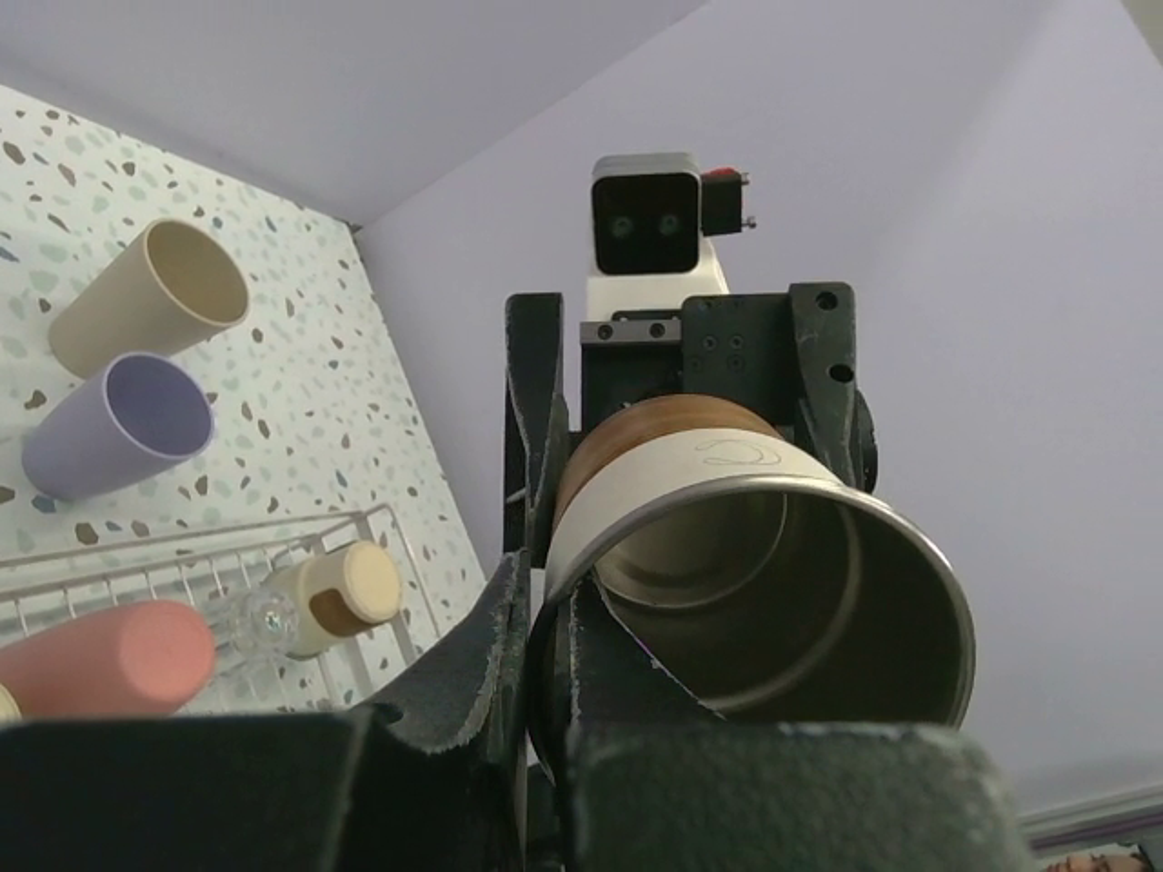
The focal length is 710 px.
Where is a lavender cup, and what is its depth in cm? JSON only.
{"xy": [115, 431], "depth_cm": 43.0}
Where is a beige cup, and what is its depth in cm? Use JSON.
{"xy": [164, 317], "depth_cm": 49.2}
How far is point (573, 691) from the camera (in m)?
0.079
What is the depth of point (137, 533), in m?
0.525
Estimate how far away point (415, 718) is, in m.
0.068
